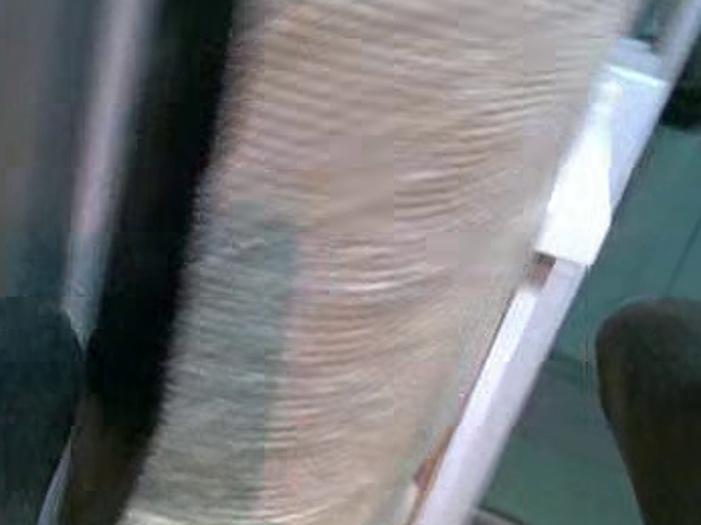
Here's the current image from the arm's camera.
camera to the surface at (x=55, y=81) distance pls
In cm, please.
8.7 centimetres

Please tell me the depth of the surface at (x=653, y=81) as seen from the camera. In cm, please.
96.3 centimetres

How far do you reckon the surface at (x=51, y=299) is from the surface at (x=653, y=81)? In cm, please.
96.5 centimetres

